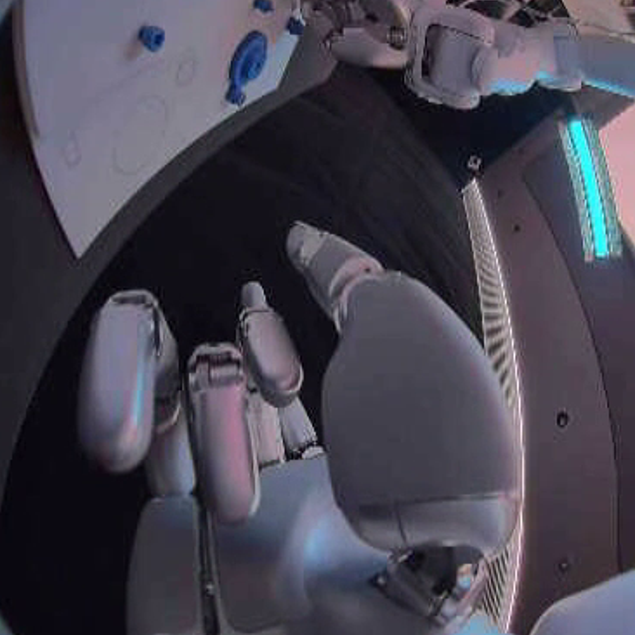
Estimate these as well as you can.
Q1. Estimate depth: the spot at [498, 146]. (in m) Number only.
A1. 2.099

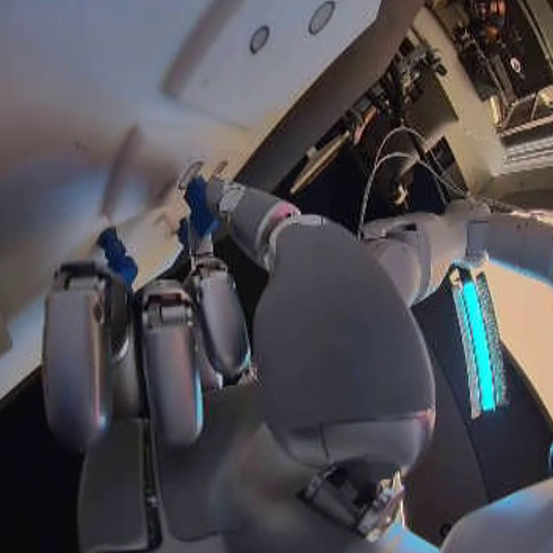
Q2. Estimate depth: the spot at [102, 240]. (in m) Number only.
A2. 0.104

